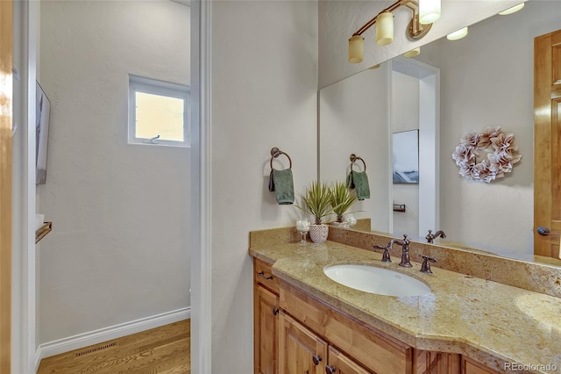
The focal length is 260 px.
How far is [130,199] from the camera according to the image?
215 centimetres

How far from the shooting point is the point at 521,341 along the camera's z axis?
1.98 ft

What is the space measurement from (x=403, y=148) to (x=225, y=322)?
1.37 metres

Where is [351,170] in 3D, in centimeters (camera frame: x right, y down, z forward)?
(46, -10, 169)

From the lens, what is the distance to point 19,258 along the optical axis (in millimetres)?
875

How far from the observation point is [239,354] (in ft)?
5.01

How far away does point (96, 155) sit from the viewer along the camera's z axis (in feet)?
6.57

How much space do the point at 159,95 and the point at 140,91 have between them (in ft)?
0.49

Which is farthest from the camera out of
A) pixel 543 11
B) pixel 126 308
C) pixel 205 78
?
pixel 126 308

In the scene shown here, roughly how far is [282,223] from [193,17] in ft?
4.20

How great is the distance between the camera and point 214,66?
1445 millimetres

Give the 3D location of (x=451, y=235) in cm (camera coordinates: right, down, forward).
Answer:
(76, 21, 116)

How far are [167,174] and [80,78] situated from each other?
92 cm

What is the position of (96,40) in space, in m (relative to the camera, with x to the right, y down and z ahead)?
(-1.39, -1.10, 1.99)

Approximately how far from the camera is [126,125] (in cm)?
212

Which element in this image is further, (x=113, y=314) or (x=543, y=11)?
(x=113, y=314)

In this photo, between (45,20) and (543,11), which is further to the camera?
(45,20)

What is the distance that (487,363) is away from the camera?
58 centimetres

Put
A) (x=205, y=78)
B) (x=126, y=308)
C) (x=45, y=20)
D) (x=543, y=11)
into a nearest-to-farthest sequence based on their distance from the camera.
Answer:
(x=543, y=11) → (x=205, y=78) → (x=45, y=20) → (x=126, y=308)

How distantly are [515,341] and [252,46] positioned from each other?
1682mm

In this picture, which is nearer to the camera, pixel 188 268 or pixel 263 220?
pixel 263 220

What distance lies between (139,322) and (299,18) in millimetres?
2629

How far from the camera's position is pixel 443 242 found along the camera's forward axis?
1189mm
